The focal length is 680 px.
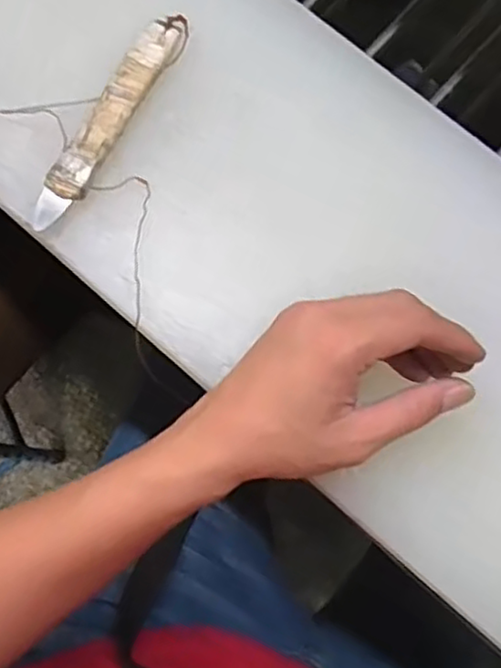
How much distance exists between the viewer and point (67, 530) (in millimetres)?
363

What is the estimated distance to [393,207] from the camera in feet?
1.502

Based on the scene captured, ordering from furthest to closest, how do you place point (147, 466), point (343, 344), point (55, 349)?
point (55, 349) → point (147, 466) → point (343, 344)

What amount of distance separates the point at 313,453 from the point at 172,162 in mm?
219

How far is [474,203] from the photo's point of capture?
451 mm

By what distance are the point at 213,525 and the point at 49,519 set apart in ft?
0.721

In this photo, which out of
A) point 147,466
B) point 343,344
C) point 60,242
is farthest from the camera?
point 60,242

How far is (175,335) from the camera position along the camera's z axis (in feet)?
1.394

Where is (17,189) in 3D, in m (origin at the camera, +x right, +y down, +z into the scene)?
(-0.151, -0.094, 0.438)

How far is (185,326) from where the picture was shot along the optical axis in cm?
42.8

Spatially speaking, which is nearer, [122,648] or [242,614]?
[122,648]

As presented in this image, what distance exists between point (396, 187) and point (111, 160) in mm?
190

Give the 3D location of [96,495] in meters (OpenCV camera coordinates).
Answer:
(-0.084, 0.088, 0.369)

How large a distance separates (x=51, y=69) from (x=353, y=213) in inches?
8.92

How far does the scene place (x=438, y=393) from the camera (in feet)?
1.190

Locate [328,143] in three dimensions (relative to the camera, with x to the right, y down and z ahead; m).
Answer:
(0.054, -0.131, 0.468)

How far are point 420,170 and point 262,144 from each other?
0.355 ft

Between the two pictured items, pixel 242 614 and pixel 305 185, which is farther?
pixel 242 614

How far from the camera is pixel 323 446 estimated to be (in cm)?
34.8

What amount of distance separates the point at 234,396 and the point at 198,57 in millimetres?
249

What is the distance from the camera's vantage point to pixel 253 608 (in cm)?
53.3

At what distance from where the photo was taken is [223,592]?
532 mm
